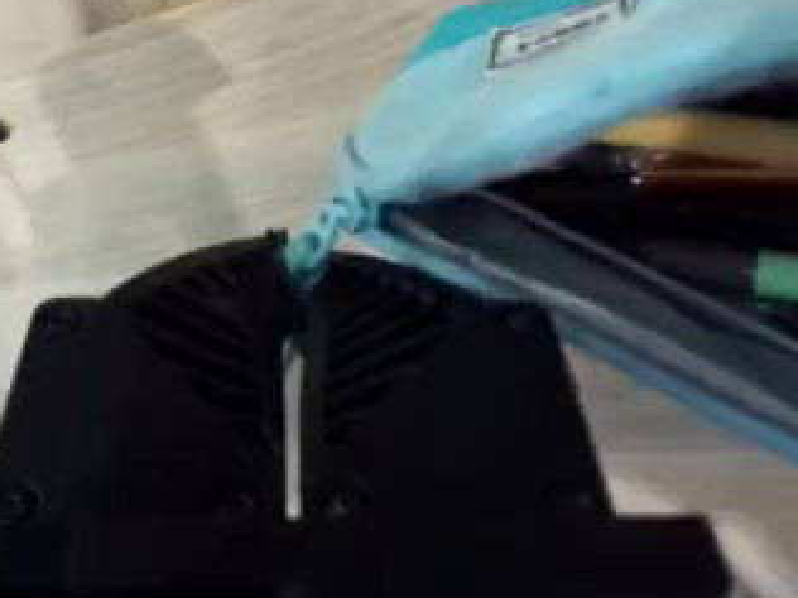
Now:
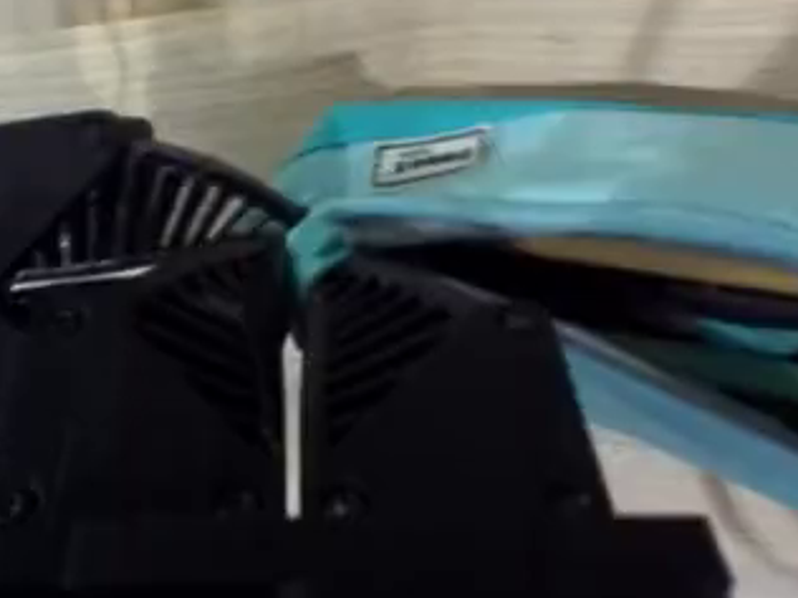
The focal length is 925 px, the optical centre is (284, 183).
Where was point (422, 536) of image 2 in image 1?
on the gripper
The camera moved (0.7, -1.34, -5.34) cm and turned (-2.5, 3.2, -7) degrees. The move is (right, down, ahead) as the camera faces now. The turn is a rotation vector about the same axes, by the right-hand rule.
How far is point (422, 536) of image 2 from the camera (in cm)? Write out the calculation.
Same point in image 1: it moves with the camera, so can't triangulate
Depth ≈ 10.3 cm
